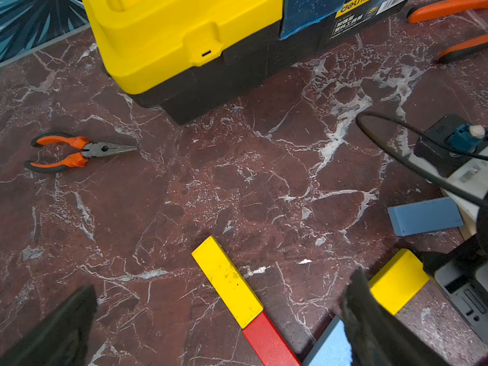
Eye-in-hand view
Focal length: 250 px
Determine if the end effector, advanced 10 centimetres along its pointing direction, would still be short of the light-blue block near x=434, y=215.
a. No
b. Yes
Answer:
b
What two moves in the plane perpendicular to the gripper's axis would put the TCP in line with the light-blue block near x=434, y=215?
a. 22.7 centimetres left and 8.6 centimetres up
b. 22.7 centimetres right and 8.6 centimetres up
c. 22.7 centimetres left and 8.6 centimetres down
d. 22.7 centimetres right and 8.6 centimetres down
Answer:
d
